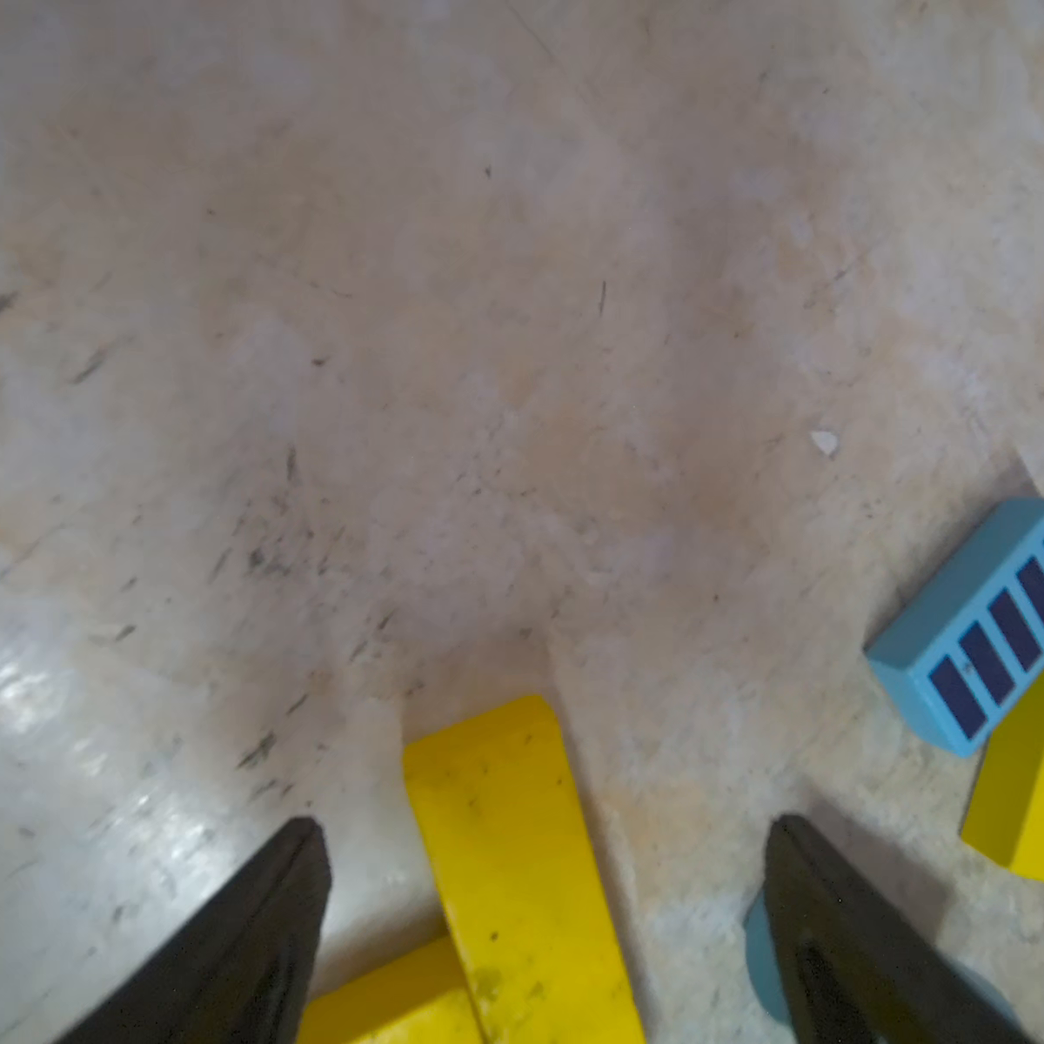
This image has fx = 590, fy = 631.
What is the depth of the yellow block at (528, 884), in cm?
11.1
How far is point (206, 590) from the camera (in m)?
0.107
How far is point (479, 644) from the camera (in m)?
0.121
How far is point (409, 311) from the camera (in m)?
0.114
